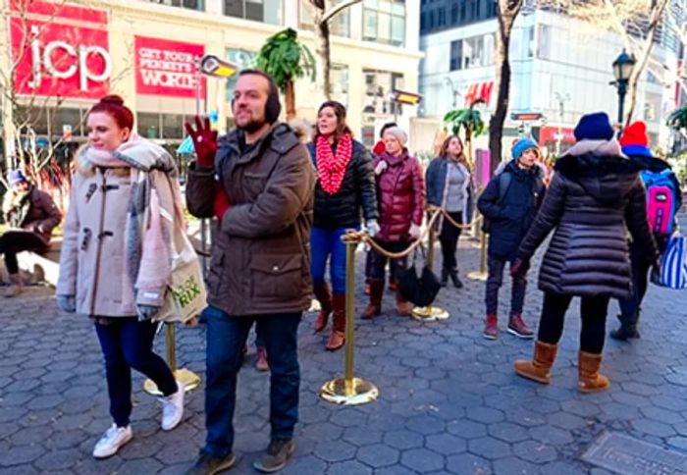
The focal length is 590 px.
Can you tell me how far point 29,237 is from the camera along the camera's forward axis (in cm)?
693

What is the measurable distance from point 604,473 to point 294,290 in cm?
193

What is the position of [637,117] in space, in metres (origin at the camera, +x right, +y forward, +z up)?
(25.97, 52.03, 10.62)

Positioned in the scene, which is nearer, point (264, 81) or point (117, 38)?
point (264, 81)

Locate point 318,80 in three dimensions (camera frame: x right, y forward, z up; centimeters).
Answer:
(-42, 997, 265)

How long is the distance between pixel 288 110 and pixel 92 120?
620cm

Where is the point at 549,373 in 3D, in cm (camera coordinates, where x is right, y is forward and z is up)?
(153, 439, -101)

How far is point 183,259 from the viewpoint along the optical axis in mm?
3219

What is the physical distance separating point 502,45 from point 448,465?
838 centimetres

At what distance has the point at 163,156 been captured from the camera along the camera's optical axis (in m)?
3.14

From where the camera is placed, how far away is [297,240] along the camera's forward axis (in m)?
2.94

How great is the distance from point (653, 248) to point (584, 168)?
87 centimetres

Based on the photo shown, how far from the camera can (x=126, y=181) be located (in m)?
3.06

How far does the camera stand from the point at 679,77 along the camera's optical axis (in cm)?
2200

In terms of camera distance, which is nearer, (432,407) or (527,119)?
(432,407)

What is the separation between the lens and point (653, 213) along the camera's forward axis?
4.91 m

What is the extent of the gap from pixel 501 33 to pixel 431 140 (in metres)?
25.7

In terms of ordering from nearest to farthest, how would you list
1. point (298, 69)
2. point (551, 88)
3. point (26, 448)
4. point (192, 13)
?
point (26, 448) → point (298, 69) → point (192, 13) → point (551, 88)

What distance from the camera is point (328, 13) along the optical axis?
31.3ft

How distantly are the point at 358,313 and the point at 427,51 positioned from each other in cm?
4956

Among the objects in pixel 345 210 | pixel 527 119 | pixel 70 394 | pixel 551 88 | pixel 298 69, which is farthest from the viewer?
pixel 551 88

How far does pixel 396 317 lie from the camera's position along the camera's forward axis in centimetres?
603

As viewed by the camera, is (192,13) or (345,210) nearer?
(345,210)
